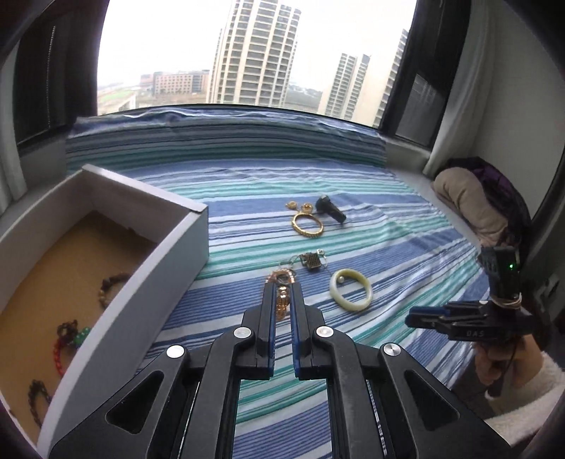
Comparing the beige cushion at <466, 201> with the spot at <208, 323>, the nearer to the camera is the spot at <208, 323>.
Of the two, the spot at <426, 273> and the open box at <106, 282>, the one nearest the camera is the open box at <106, 282>.
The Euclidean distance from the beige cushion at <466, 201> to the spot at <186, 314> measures 1069 millimeters.
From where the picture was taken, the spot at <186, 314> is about 252 millimeters away.
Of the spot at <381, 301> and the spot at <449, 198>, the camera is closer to the spot at <381, 301>.
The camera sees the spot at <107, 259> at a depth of 271 millimeters.
